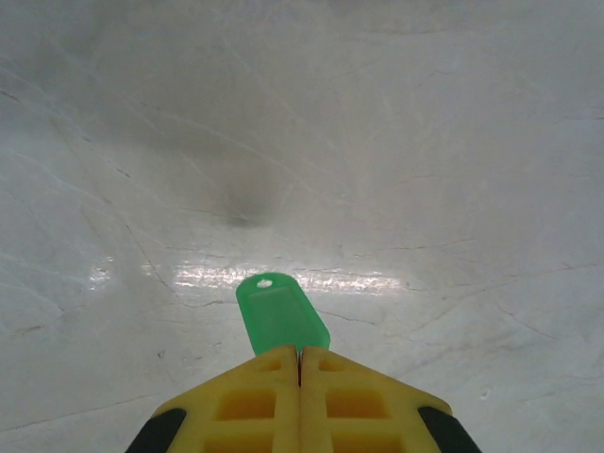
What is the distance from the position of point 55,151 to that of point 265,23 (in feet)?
0.272

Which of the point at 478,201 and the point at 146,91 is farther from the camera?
the point at 478,201

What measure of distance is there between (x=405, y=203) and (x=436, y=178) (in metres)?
0.017

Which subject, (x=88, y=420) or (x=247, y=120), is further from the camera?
(x=88, y=420)

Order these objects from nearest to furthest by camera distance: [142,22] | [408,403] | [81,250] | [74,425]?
[408,403] < [142,22] < [81,250] < [74,425]

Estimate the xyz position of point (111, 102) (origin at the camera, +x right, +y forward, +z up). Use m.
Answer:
(-0.061, 0.122, 0.042)

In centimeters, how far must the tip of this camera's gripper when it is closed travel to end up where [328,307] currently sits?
8.3

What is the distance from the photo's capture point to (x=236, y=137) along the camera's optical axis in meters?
0.135

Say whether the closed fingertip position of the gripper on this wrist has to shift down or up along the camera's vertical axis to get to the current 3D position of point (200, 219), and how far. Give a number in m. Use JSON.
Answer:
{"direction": "up", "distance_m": 0.038}

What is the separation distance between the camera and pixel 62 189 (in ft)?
0.423

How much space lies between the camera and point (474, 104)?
151mm

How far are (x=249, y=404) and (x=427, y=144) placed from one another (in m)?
0.125

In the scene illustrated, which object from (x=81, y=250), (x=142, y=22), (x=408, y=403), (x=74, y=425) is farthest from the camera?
(x=74, y=425)

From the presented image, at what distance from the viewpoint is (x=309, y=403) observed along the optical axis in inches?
2.52

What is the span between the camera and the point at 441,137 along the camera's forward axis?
154 mm

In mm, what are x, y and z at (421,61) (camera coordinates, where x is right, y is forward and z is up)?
(47, 140, 63)

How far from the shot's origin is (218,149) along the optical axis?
0.444 ft

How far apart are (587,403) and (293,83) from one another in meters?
0.297

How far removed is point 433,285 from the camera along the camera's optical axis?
7.25 inches

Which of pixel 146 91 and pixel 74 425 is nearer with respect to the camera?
pixel 146 91

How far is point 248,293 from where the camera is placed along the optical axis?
159 mm

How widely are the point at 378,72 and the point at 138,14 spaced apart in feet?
0.275

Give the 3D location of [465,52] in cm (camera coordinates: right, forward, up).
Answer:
(6.5, 14.2, 6.8)

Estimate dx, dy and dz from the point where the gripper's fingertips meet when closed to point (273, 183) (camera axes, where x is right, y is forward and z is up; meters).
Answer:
(-0.010, 0.052, 0.052)

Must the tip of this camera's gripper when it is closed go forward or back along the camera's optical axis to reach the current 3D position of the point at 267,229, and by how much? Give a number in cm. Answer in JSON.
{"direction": "forward", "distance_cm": 5.9}

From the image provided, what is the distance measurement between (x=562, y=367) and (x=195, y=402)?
261 mm

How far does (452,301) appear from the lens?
0.191 meters
